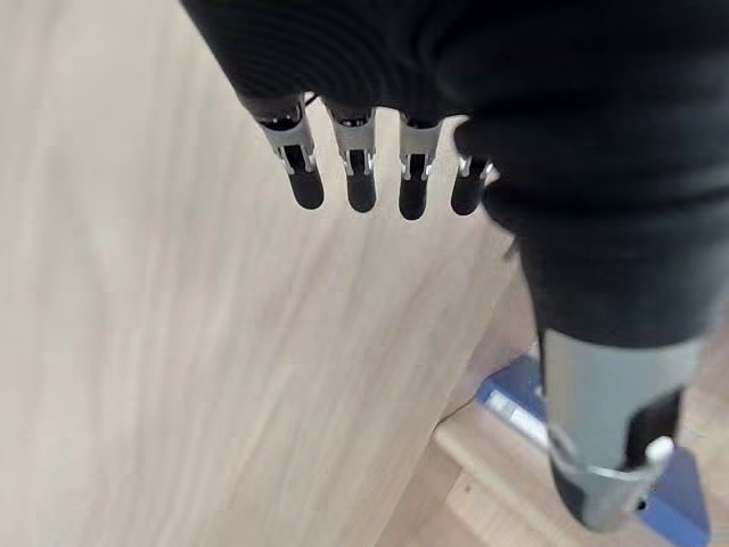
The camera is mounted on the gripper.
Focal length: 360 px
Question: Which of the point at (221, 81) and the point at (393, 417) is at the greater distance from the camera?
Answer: The point at (393, 417)

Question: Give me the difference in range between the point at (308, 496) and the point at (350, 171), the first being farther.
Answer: About 0.249 meters

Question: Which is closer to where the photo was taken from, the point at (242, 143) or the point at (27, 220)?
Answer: The point at (27, 220)

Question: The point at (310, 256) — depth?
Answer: About 0.262 meters

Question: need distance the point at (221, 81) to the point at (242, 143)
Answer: About 0.030 meters

